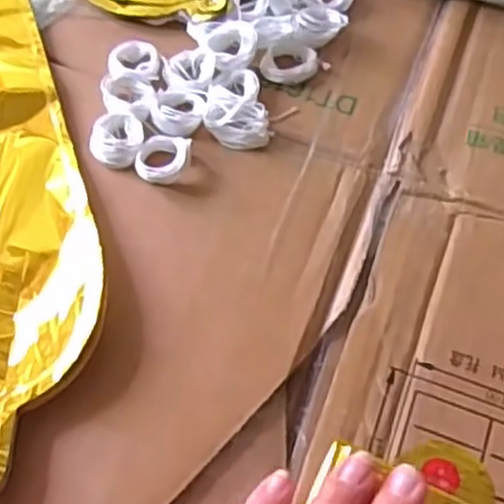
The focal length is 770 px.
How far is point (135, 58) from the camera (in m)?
0.416
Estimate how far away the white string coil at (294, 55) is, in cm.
41.6
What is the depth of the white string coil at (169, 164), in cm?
38.9
